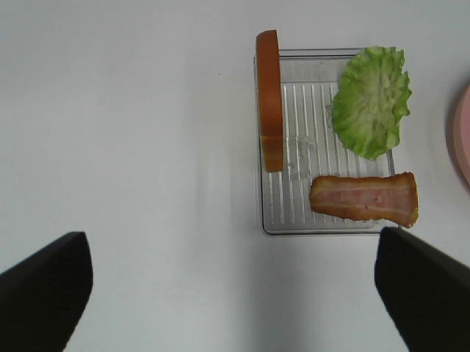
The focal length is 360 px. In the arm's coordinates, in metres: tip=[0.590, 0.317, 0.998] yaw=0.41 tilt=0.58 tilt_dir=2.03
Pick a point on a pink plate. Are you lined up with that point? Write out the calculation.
Pink plate: pixel (463, 116)
Spot straight below the gripper: (235, 245)
Offset right in the image ≈ 0.249 m
Offset up in the image ≈ 0.141 m
Image right, in the arm's axes = (cos(yaw), sin(yaw)) = (cos(0.41), sin(0.41)) = (0.917, 0.399)
Image up, in the arm's axes = (-sin(yaw), cos(yaw)) = (-0.399, 0.917)
Move = offset right × image right + offset up × image up = 0.249 × (0.917, 0.399) + 0.141 × (-0.399, 0.917) = (0.172, 0.229) m
Target = tip + move = (0.590, 0.317) + (0.172, 0.229) = (0.762, 0.546) m
Length of the move = √(0.172² + 0.229²) = 0.286 m
Lined up (within 0.02 m)? 0.286 ≥ 0.02, so no
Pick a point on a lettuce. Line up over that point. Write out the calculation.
Lettuce: pixel (369, 102)
Spot straight below the gripper: (235, 245)
Offset right in the image ≈ 0.142 m
Offset up in the image ≈ 0.152 m
Image right, in the arm's axes = (cos(yaw), sin(yaw)) = (cos(0.41), sin(0.41)) = (0.917, 0.399)
Image up, in the arm's axes = (-sin(yaw), cos(yaw)) = (-0.399, 0.917)
Move = offset right × image right + offset up × image up = 0.142 × (0.917, 0.399) + 0.152 × (-0.399, 0.917) = (0.070, 0.196) m
Target = tip + move = (0.590, 0.317) + (0.070, 0.196) = (0.660, 0.513) m
Length of the move = √(0.070² + 0.196²) = 0.208 m
Lined up already (within 0.02 m)? 0.208 ≥ 0.02, so no
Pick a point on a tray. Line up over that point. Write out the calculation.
Tray: pixel (311, 72)
Spot straight below the gripper: (235, 245)
Offset right in the image ≈ 0.086 m
Offset up in the image ≈ 0.196 m
Image right, in the arm's axes = (cos(yaw), sin(yaw)) = (cos(0.41), sin(0.41)) = (0.917, 0.399)
Image up, in the arm's axes = (-sin(yaw), cos(yaw)) = (-0.399, 0.917)
Move = offset right × image right + offset up × image up = 0.086 × (0.917, 0.399) + 0.196 × (-0.399, 0.917) = (0.001, 0.214) m
Target = tip + move = (0.590, 0.317) + (0.001, 0.214) = (0.591, 0.531) m
Length of the move = √(0.001² + 0.214²) = 0.214 m
Lined up already (within 0.02 m)? 0.214 ≥ 0.02, so no
